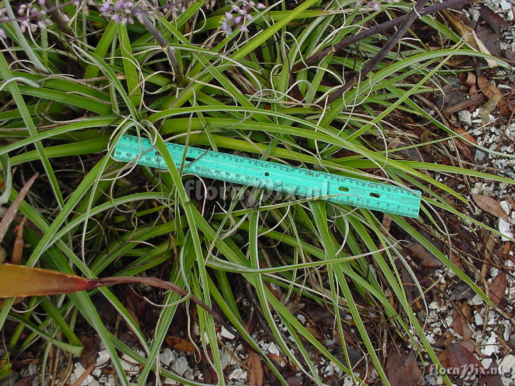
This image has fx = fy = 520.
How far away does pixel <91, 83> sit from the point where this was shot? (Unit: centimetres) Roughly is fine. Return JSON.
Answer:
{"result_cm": 51}
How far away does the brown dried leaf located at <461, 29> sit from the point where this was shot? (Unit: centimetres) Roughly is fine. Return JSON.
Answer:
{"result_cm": 62}
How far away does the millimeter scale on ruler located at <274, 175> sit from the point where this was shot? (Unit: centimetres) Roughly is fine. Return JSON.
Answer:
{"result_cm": 52}
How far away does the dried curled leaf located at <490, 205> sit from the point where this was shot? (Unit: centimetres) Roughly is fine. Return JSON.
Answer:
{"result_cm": 60}
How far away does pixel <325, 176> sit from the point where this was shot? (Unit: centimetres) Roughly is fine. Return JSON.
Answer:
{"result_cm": 53}
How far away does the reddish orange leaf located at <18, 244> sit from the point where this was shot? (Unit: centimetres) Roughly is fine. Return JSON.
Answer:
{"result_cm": 46}
